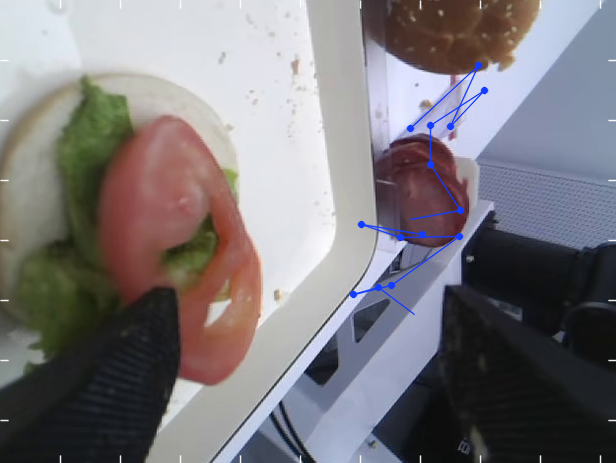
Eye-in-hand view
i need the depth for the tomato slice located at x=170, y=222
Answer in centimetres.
~14.0cm.
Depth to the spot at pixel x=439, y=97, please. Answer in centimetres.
~38.3cm.
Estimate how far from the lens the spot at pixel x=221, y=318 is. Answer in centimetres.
~16.9cm.
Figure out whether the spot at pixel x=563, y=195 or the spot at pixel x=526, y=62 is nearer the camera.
The spot at pixel x=526, y=62.
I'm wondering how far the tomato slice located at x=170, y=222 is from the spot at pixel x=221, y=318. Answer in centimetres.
~4.4cm.
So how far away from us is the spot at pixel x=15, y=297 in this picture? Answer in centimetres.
~13.4cm.
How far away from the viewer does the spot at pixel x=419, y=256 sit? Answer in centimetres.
~45.4cm.
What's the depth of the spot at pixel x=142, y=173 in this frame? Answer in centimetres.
~13.2cm.
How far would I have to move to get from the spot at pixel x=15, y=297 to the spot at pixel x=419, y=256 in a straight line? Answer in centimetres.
~36.9cm.
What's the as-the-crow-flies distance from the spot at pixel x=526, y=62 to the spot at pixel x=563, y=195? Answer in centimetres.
~135.6cm.
